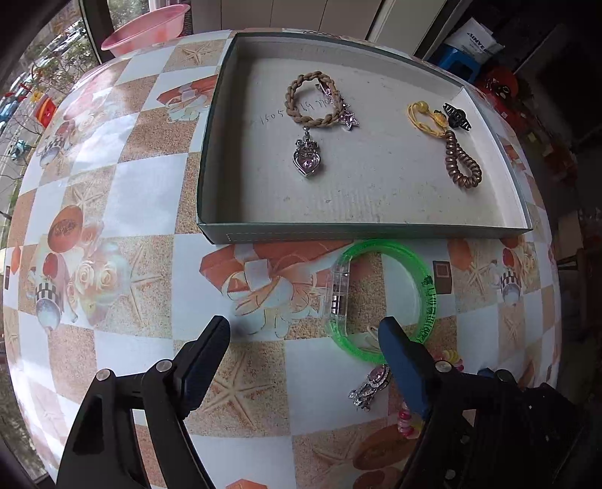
Where along the depth axis is pixel (288, 273), counting from the camera? No need to be exact.
The depth is 0.13 meters.
quick check: pixel (423, 82) or pixel (458, 323) closer to cam?
It looks like pixel (458, 323) is nearer.
Is pixel (228, 441) farther from the camera than pixel (187, 383)? Reply YES or NO.
YES
Pixel (150, 146) or pixel (376, 85), farther from camera?
pixel (376, 85)
How far are pixel (423, 82) and pixel (288, 273) from each other? No need to be exact.
0.29 meters
